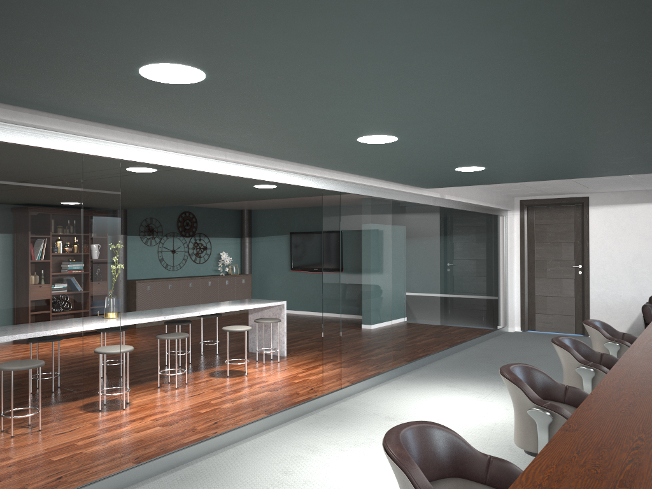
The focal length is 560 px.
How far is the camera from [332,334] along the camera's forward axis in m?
5.02

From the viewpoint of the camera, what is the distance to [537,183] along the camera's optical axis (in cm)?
722

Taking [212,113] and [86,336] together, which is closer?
[212,113]

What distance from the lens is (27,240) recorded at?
279 cm

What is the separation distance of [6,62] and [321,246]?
9412 mm

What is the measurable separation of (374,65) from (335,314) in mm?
3263

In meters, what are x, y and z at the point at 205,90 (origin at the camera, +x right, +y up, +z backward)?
(-0.51, 0.65, -2.38)

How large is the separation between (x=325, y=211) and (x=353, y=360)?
4.73 ft

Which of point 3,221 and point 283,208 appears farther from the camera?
point 283,208

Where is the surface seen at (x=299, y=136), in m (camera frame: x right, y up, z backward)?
(-0.16, 0.64, -3.37)

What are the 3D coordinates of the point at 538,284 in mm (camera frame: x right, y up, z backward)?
(3428, -640, -9088)

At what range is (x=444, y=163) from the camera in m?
4.49

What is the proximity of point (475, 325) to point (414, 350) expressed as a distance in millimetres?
1976

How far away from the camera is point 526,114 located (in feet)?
9.28

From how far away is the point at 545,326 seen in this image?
9.02 m

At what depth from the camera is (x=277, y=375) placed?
240 inches

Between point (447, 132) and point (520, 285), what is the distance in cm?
655

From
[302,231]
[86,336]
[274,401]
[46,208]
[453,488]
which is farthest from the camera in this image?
[302,231]

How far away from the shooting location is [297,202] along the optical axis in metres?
10.4

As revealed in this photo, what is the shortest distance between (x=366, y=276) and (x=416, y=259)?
1135 millimetres

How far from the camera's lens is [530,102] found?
261 centimetres

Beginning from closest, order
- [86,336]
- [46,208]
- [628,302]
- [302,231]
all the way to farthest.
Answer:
1. [46,208]
2. [86,336]
3. [628,302]
4. [302,231]

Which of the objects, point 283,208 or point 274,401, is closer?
point 274,401
